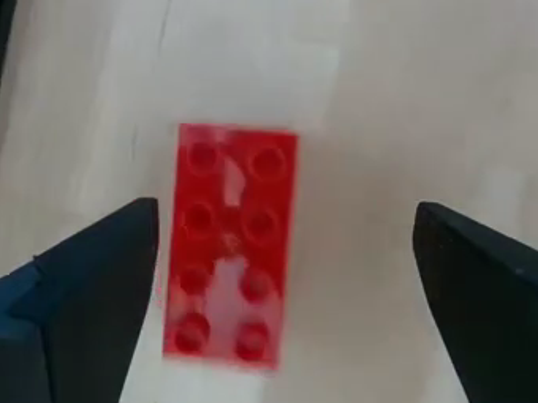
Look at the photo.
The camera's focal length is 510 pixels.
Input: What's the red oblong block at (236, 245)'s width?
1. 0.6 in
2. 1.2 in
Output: 2
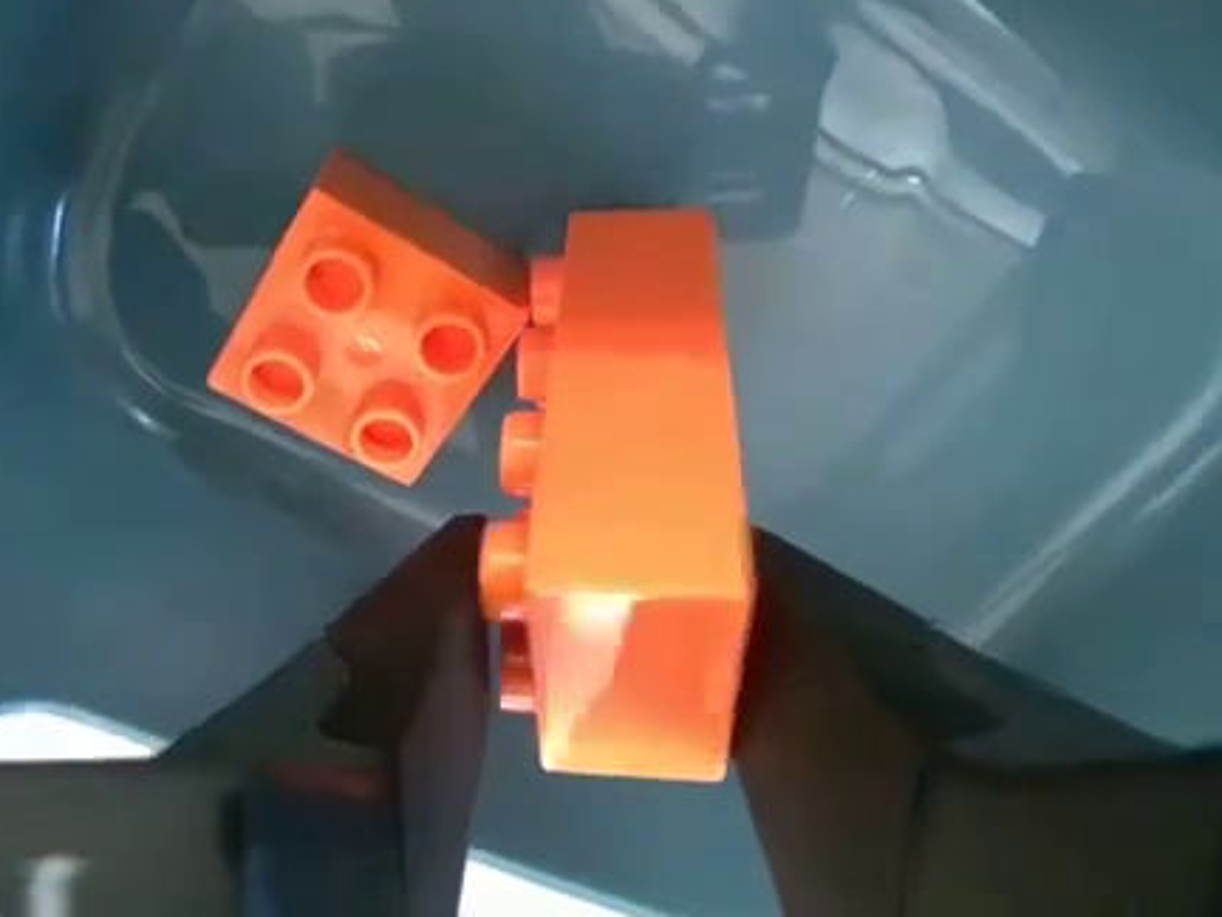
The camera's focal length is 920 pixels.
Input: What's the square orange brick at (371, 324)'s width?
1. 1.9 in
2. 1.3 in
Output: 2
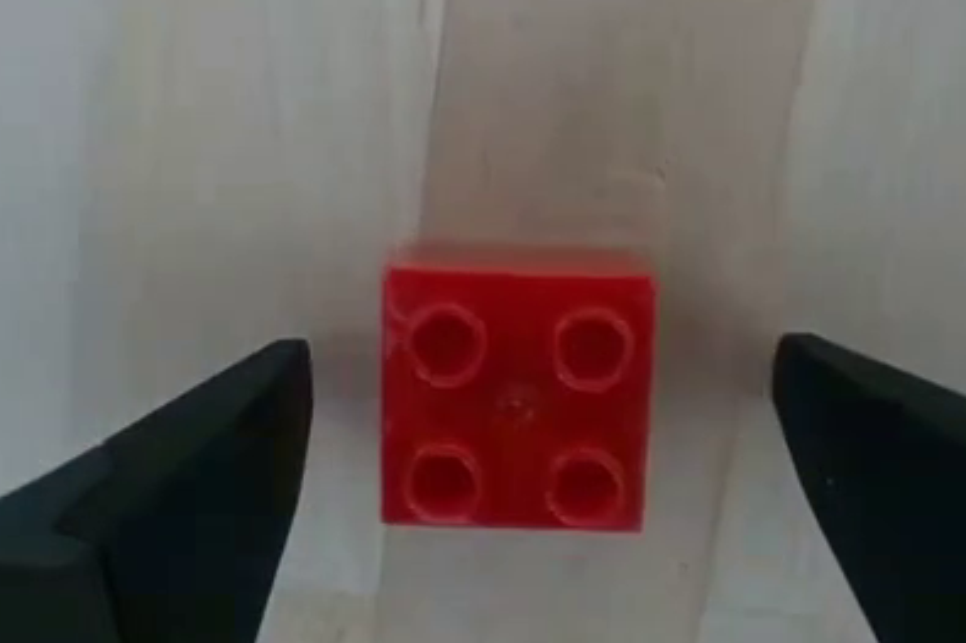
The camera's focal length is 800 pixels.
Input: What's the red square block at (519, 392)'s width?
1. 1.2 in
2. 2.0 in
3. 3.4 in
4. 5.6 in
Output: 1
